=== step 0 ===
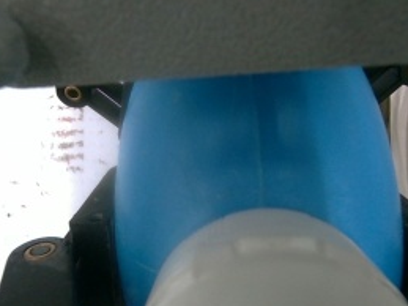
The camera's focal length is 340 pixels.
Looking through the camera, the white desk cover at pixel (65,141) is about 12 inches away.
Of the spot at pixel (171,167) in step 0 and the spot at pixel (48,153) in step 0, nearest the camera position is the spot at pixel (171,167) in step 0.
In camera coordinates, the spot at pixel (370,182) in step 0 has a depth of 3 inches.
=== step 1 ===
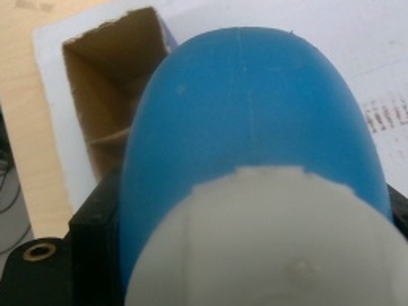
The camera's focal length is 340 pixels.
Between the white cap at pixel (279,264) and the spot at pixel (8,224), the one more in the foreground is the white cap at pixel (279,264).
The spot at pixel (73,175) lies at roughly 20 inches from the camera.
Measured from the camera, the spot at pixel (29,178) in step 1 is 21 inches away.
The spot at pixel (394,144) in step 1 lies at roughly 17 inches from the camera.
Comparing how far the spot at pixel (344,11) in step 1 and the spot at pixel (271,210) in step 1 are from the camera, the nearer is the spot at pixel (271,210) in step 1.
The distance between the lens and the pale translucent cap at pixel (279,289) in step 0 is 2 inches.
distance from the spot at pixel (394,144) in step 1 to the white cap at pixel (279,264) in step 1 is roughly 17 inches
